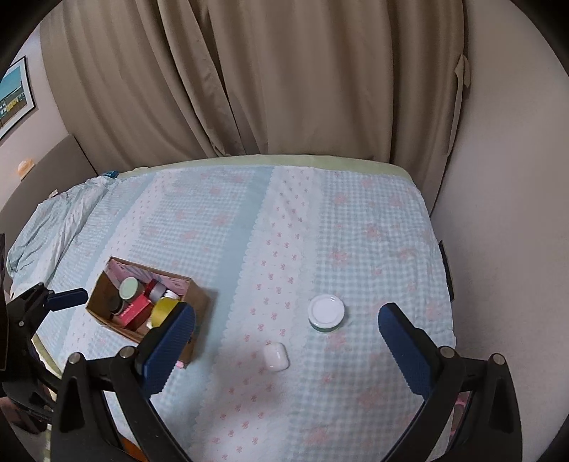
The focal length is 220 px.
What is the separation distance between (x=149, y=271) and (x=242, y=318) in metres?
0.24

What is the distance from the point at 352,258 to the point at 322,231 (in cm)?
10.6

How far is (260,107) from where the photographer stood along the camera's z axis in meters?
0.72

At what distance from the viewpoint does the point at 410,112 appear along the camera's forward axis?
56.3 cm

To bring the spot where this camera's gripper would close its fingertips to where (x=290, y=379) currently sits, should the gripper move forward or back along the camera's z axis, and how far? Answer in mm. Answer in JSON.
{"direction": "forward", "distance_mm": 201}

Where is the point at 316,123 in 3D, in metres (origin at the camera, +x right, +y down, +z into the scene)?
(0.112, -0.410, 0.682)

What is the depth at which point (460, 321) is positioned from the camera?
0.46 m

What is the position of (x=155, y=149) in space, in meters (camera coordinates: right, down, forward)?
(-0.652, -0.462, 0.894)

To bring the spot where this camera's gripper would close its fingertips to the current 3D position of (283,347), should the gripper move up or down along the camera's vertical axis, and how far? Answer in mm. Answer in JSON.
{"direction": "down", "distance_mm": 164}

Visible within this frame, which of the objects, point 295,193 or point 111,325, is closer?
point 111,325

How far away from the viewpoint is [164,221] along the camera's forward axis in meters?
0.63

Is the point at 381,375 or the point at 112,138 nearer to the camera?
the point at 381,375

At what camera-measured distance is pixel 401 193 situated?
587 millimetres

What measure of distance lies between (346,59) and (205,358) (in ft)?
2.88

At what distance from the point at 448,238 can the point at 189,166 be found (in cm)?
105.1

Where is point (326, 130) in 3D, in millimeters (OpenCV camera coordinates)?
(150, -390, 693)

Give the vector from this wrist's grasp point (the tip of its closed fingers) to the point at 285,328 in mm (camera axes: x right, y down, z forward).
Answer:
(0, 134, 269)

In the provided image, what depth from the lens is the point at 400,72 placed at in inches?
18.63

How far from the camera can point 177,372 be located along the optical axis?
0.35 m

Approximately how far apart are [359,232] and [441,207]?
44.8 cm

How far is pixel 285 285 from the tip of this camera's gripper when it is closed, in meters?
0.33

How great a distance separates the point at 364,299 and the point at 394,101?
660mm

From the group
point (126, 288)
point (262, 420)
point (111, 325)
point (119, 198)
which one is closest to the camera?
point (262, 420)

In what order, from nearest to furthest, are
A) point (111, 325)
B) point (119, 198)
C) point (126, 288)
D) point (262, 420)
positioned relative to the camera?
point (262, 420) < point (111, 325) < point (126, 288) < point (119, 198)

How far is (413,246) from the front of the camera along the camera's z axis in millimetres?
466

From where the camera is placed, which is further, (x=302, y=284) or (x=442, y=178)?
(x=442, y=178)

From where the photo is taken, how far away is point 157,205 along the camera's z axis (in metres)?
0.70
